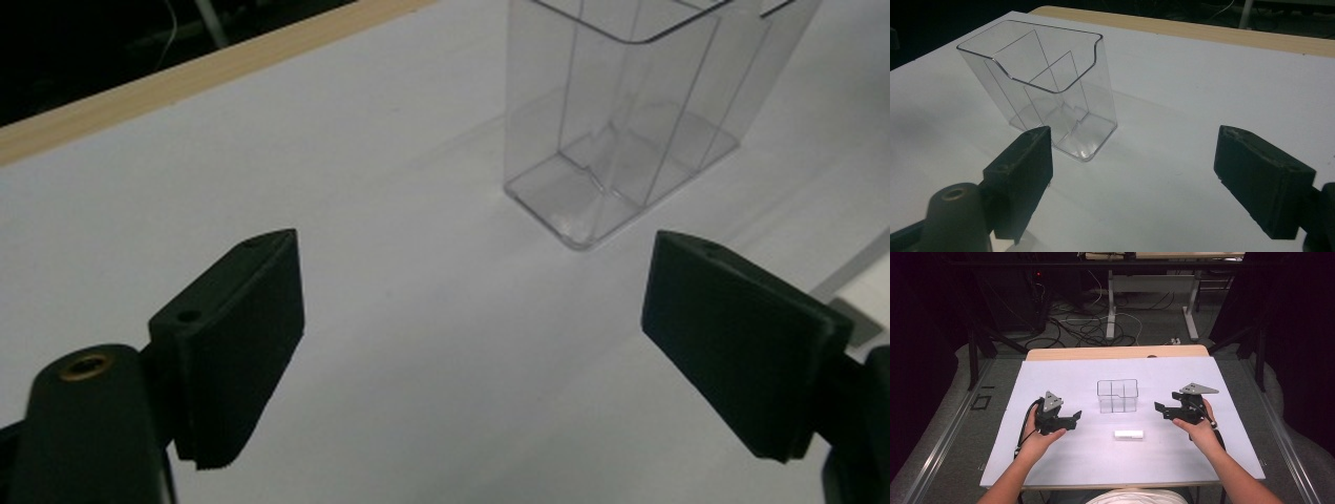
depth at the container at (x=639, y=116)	6.4 in
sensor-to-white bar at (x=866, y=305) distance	6.6 in
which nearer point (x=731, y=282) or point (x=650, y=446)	Point (x=731, y=282)
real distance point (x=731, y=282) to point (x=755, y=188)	7.5 in
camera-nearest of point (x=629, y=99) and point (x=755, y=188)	Point (x=629, y=99)
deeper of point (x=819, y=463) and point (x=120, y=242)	Point (x=120, y=242)
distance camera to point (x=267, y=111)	11.9 in
